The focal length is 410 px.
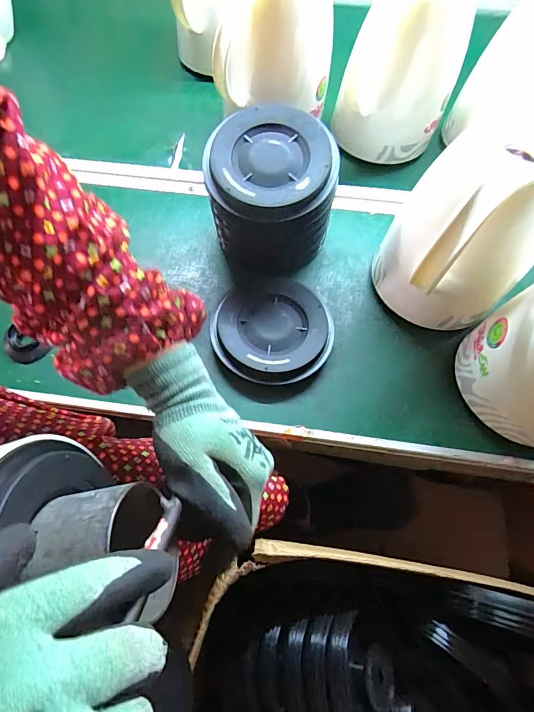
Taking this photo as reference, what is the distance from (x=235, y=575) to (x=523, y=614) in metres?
0.270

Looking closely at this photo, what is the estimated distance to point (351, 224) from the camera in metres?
0.608

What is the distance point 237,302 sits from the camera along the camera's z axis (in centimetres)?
50.4

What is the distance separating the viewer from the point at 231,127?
0.458 meters

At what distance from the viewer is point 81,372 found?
28.7 centimetres

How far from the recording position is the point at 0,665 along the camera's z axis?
0.114 meters

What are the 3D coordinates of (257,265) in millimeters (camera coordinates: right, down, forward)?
(-15, -121, 557)

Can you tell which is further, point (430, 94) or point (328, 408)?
point (430, 94)

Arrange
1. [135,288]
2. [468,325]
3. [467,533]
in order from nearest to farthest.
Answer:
[135,288]
[468,325]
[467,533]

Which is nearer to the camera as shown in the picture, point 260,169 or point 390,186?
point 260,169

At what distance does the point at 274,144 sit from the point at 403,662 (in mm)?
636

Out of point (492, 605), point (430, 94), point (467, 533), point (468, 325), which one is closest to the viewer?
point (492, 605)

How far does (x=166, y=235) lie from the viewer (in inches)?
22.66

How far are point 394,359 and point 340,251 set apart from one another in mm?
170

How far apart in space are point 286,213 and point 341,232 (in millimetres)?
183

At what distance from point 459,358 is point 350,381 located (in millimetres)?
124

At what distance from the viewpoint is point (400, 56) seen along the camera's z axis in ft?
1.653

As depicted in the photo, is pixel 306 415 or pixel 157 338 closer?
pixel 157 338

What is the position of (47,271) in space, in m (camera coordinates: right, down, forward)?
(-0.145, -0.055, 0.259)

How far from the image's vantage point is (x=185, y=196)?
598 mm

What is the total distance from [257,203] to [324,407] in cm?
23.5

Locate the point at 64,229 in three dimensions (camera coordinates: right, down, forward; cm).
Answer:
(-13.3, -8.3, 26.0)

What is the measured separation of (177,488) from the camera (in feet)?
0.869
